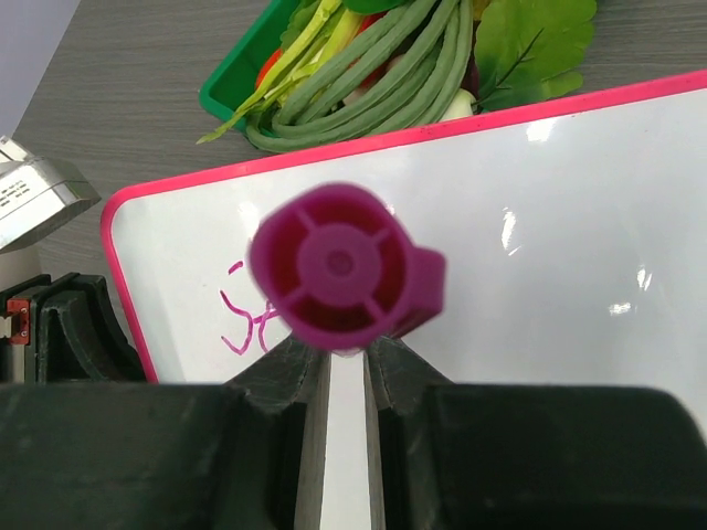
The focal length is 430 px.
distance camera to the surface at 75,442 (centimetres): 3
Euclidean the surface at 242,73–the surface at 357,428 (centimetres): 33
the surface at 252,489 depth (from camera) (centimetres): 5
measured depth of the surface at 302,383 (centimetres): 8
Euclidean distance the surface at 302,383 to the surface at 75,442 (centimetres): 5
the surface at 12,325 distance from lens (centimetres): 18
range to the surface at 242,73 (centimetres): 39
